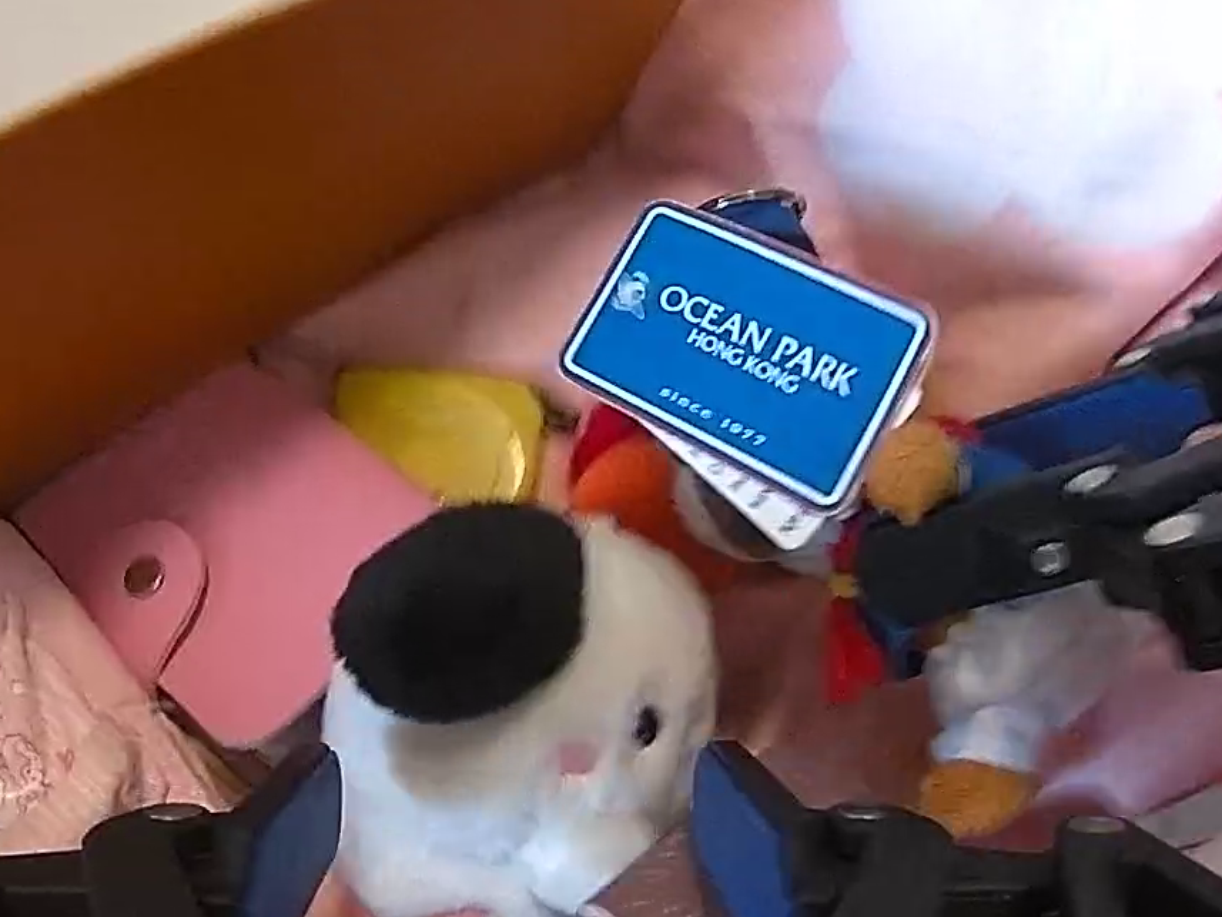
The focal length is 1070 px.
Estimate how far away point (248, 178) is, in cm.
19.9
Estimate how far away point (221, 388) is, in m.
0.254
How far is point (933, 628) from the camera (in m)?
0.174
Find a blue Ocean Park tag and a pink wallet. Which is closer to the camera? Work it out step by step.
Blue Ocean Park tag: pixel (713, 330), depth ≈ 18.4 cm
Pink wallet: pixel (214, 535), depth ≈ 23.5 cm
Compare the depths: 18.4 < 23.5
Closer: blue Ocean Park tag
